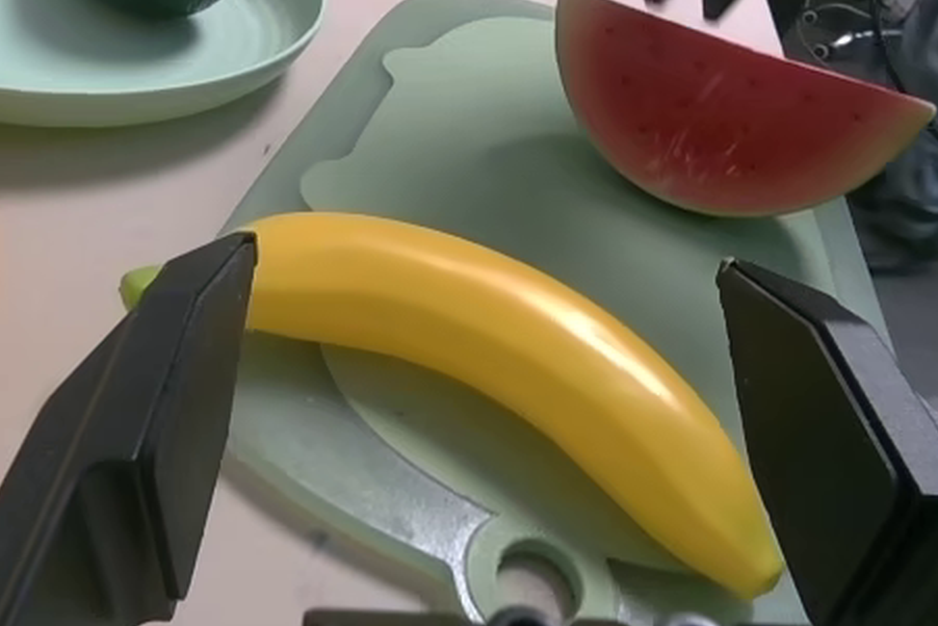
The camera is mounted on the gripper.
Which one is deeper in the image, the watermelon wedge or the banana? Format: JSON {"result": "watermelon wedge"}
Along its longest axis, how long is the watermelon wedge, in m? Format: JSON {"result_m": 0.110}
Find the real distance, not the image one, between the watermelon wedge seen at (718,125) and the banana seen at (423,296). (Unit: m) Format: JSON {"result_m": 0.137}
